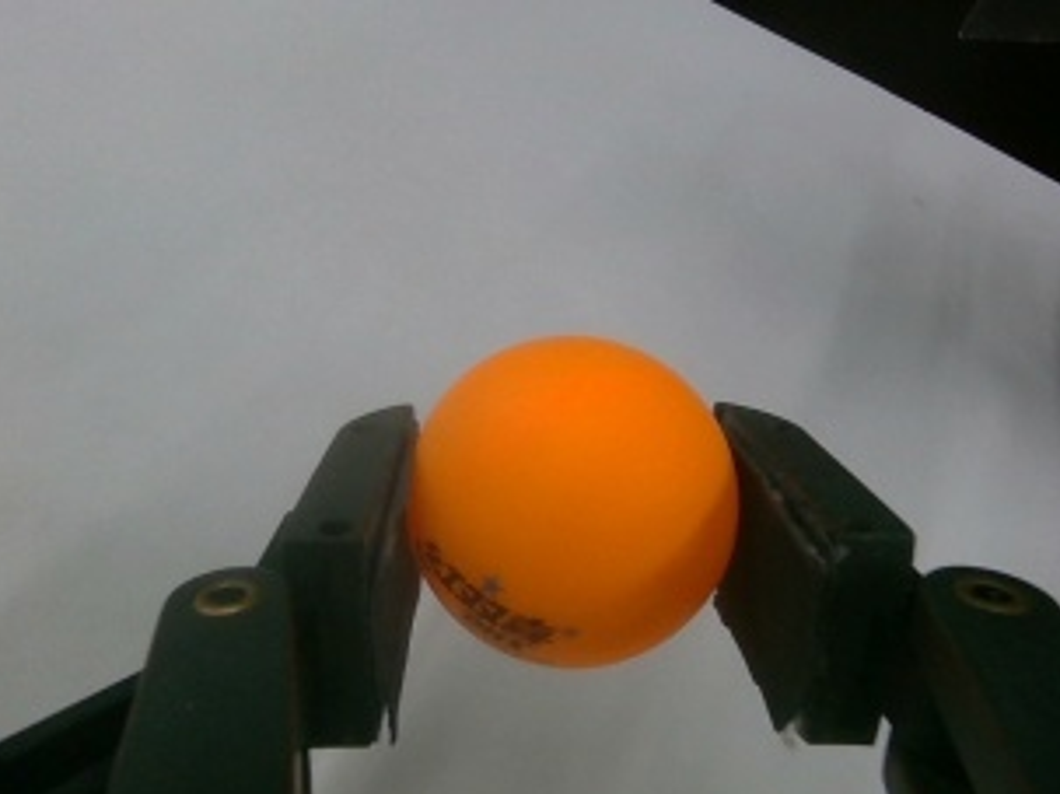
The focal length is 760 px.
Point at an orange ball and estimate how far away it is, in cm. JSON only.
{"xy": [575, 477], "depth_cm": 6.7}
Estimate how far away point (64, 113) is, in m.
0.21
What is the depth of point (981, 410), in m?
0.24
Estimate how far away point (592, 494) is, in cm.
6.7
